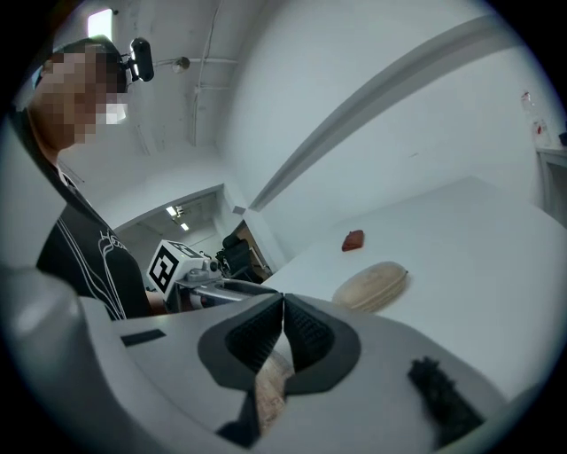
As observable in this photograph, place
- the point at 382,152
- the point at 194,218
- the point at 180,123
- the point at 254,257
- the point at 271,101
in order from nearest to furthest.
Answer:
1. the point at 382,152
2. the point at 271,101
3. the point at 180,123
4. the point at 254,257
5. the point at 194,218

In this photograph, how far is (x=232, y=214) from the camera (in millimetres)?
3174

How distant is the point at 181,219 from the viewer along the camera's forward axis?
3864mm

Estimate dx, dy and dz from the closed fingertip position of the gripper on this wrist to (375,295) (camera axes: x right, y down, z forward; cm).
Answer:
(16.4, 6.9, 8.3)

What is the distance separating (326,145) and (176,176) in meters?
2.218

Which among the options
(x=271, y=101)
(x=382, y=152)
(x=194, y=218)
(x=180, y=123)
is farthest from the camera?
(x=194, y=218)

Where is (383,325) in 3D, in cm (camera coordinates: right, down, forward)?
(5.3, 5.4, 5.2)

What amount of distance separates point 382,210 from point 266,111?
130.1 centimetres

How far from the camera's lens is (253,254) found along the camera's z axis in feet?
10.847

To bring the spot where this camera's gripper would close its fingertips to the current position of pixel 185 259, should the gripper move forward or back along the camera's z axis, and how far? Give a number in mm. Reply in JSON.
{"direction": "forward", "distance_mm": 45}

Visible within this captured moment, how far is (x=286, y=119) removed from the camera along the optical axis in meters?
0.941

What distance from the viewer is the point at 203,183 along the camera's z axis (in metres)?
1.951

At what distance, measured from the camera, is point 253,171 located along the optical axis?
1.624m

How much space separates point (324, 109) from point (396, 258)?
37.23 inches

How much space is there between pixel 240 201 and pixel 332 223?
1.570 meters

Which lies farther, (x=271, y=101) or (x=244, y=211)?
(x=244, y=211)

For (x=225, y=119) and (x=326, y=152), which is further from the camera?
(x=225, y=119)

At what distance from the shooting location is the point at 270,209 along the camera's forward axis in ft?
6.544

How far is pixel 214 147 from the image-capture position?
7.092ft

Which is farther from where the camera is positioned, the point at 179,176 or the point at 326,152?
the point at 179,176

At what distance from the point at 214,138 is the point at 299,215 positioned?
218.2 centimetres

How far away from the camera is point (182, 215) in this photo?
142.85 inches

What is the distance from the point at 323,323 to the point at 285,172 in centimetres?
148.1

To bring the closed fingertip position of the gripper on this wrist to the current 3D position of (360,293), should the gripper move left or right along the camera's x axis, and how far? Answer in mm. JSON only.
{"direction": "right", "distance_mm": 143}

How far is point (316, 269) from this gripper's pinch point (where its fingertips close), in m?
0.443

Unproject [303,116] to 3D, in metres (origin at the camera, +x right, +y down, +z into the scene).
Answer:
(0.141, -0.805, 0.833)

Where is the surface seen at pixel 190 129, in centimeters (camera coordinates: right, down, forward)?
(-158.7, -162.9, 171.0)
